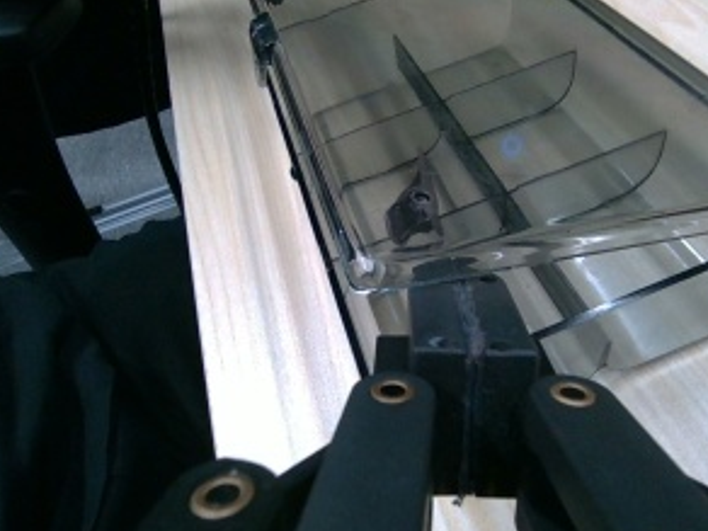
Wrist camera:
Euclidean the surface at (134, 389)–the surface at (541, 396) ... 259 mm.
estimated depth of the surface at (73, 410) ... 257 mm.
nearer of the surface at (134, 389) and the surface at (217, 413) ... The surface at (217, 413).
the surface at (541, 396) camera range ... 67 mm.
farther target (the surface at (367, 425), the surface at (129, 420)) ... The surface at (129, 420).
